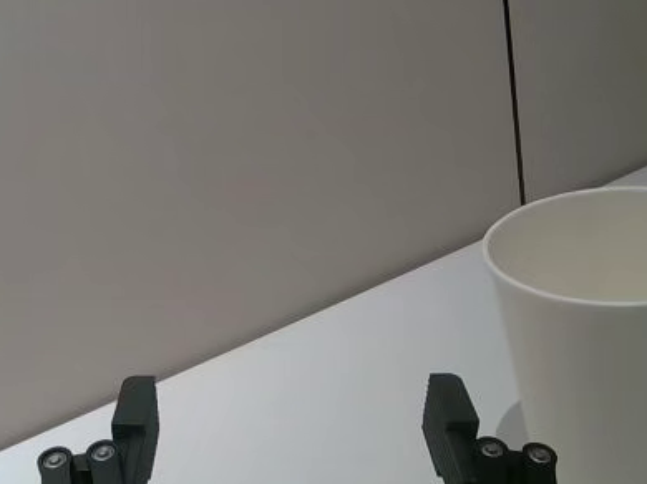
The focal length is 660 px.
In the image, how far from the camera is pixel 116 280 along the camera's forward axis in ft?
1.258

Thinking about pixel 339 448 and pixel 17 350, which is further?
pixel 17 350

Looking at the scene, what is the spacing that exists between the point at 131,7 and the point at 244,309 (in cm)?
19.8

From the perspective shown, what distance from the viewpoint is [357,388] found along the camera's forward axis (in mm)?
366

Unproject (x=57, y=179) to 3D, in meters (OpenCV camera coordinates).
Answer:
(-0.147, -0.034, 0.349)

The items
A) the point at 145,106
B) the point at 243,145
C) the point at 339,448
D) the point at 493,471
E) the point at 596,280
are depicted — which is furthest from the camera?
the point at 243,145

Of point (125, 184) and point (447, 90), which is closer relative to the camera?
point (125, 184)

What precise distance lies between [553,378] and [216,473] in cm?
18.0

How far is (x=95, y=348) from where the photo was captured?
0.389 meters

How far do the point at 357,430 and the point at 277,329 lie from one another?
0.425 ft

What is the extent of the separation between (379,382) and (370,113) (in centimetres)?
17.4

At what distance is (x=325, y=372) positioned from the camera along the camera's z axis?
1.269ft

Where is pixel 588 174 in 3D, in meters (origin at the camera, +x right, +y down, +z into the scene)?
(0.213, -0.054, 0.548)

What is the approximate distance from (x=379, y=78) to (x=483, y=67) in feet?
0.278

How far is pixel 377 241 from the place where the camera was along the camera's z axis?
46.7 cm

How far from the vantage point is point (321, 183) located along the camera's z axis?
0.431 meters

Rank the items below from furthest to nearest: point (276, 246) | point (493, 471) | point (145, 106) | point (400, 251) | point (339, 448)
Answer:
point (400, 251) > point (276, 246) > point (145, 106) > point (339, 448) > point (493, 471)

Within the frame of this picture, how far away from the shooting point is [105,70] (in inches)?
13.57

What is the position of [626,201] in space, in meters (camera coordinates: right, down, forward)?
(0.117, -0.016, 0.264)

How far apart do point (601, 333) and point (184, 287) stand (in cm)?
26.5

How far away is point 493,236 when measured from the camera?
248 mm

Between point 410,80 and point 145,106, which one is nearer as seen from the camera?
point 145,106

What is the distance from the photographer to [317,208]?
435 millimetres
